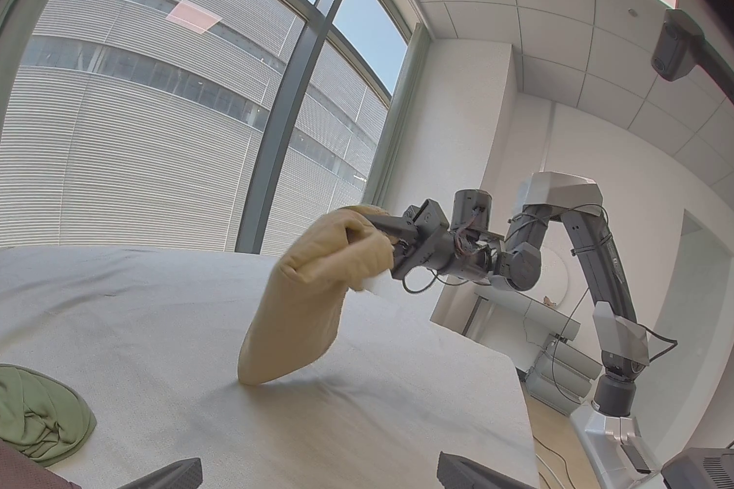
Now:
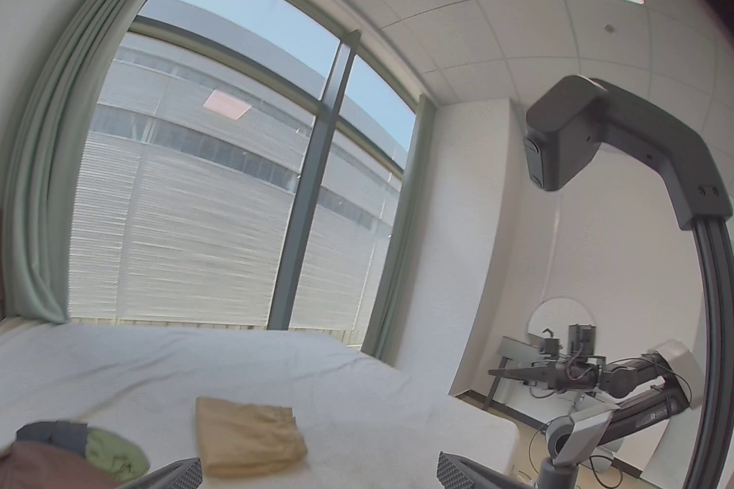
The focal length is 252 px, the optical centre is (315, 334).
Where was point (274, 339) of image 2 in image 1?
[247, 260]
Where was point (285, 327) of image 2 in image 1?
[256, 251]
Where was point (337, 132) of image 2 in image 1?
[327, 44]
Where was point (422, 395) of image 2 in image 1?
[420, 324]
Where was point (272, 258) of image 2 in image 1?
[243, 170]
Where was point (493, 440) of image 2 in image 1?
[501, 372]
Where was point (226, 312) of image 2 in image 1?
[187, 231]
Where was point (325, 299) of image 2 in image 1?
[300, 224]
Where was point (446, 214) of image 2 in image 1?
[434, 146]
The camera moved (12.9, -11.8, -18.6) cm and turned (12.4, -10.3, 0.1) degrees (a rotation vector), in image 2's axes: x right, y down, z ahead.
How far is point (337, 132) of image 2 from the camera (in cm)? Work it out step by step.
Same point in image 1: (327, 44)
Lens distortion: too large to triangulate
Estimated depth ≈ 160.4 cm
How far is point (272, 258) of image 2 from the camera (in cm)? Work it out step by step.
Same point in image 1: (243, 170)
Lens distortion: too large to triangulate
Estimated depth ≈ 168.0 cm
